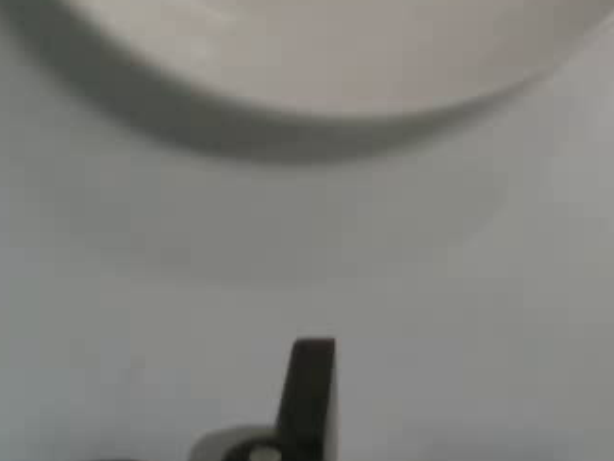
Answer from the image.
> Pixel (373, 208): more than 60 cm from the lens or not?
No.
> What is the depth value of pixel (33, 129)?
28.5 cm.
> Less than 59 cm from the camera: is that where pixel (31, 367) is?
Yes.
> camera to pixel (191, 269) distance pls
28.4 cm.
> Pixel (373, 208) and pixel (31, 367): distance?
9.1 cm.
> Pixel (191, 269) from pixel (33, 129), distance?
5.2 cm.
